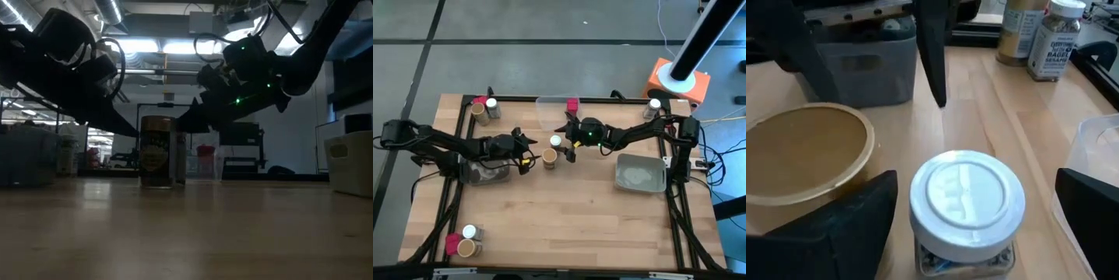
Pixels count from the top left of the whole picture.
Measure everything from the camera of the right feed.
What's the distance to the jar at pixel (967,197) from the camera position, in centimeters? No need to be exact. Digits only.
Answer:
9
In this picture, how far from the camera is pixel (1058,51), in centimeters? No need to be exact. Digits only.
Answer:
34
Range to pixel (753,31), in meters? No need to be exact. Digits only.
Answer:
0.15
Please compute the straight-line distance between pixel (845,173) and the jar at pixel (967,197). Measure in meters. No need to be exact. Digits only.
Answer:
0.05
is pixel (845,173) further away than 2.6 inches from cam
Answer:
yes
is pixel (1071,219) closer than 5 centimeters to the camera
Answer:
no
